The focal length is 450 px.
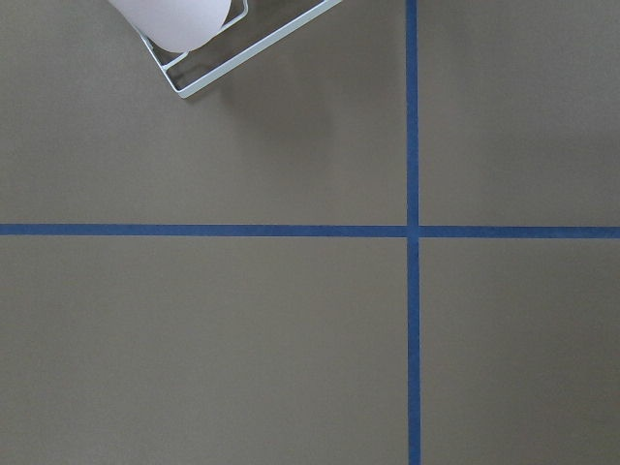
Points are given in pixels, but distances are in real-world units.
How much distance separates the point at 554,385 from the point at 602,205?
0.492ft

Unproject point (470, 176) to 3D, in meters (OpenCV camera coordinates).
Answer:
(0.133, -0.048, 0.375)

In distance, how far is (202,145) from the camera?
0.39m

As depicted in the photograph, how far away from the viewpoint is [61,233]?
39.2 centimetres

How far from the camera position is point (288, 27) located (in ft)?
1.28

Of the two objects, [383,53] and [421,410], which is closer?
[421,410]

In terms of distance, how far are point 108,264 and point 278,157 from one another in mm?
173

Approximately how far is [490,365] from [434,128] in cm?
20.0

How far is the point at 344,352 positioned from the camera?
1.216 feet

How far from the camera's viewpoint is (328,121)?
386mm

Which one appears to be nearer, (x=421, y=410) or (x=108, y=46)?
(x=421, y=410)

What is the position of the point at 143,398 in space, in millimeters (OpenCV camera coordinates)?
(-140, 137, 378)

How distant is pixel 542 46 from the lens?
0.38 m

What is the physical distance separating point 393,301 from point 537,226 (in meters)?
0.13

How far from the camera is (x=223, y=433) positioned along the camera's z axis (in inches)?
14.64

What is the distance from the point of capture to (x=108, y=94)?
39.8 cm

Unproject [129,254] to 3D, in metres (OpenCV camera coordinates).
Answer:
(-0.156, 0.017, 0.388)

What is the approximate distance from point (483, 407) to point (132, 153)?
36.3 centimetres

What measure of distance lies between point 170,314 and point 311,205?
15.0 cm

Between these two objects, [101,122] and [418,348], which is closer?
[418,348]

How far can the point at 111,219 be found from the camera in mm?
391
